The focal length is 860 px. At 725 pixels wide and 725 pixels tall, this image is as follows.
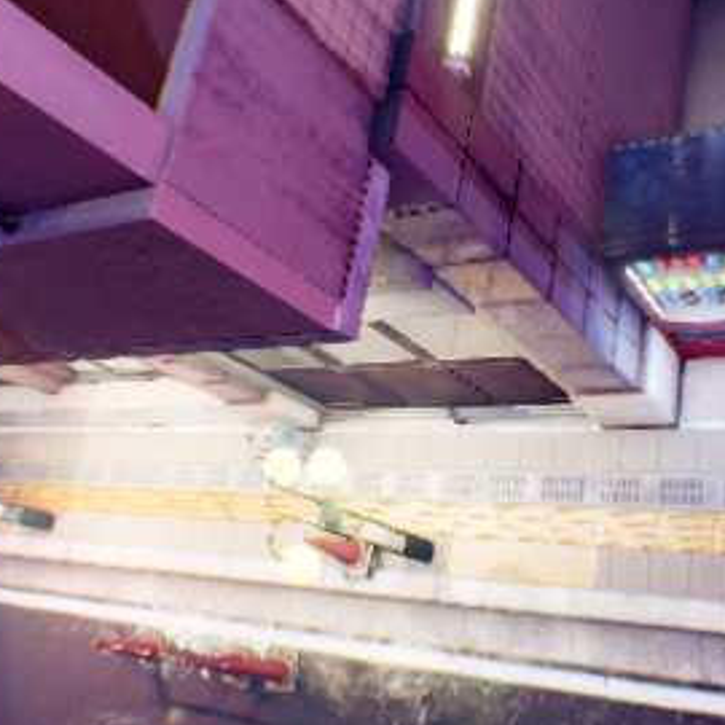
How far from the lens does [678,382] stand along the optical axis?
728cm

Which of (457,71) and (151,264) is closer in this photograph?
(151,264)

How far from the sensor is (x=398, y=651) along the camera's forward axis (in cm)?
834

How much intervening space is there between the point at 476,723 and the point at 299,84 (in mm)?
5991

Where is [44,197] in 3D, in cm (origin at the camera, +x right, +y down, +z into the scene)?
(-118, -63, 348)

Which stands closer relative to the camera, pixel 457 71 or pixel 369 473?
pixel 457 71

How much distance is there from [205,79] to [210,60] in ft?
0.28

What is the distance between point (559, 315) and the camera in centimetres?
555

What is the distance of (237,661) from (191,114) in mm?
6505

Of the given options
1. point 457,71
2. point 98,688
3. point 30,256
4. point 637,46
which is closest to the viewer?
point 30,256

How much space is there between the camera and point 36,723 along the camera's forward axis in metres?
11.0

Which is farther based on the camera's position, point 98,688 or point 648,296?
point 98,688

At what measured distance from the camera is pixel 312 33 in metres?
3.84

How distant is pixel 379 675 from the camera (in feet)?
27.5

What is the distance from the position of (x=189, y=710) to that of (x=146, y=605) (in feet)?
4.86

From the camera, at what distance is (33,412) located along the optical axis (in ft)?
42.5

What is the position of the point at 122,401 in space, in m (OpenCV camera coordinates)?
(-3.09, 0.53, 11.94)

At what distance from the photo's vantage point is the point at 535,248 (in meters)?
5.26

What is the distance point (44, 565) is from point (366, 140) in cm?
957

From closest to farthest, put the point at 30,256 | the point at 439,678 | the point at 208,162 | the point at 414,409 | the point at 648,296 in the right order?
1. the point at 208,162
2. the point at 30,256
3. the point at 648,296
4. the point at 439,678
5. the point at 414,409

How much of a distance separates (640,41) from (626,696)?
18.6 ft

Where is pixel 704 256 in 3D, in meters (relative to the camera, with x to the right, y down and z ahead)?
(2.33, -0.72, 5.56)

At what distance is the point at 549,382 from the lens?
7.45 m
